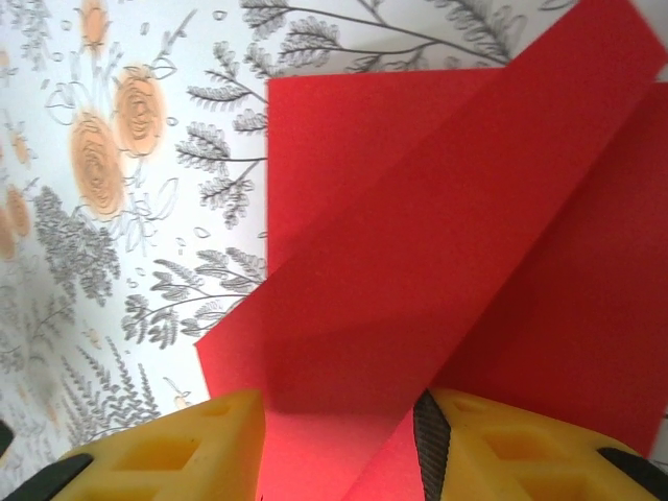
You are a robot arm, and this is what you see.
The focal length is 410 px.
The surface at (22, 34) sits 17.7 cm from the camera.
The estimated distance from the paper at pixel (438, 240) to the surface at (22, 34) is 20.7 cm.
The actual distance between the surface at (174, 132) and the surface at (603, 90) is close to 11.7 cm.
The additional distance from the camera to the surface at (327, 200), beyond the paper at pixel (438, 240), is 2.0 cm.
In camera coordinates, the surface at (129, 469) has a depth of 6.1 cm.
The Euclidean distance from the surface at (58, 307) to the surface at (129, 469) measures 20.7 cm.
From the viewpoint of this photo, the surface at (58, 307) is 22.7 cm away.
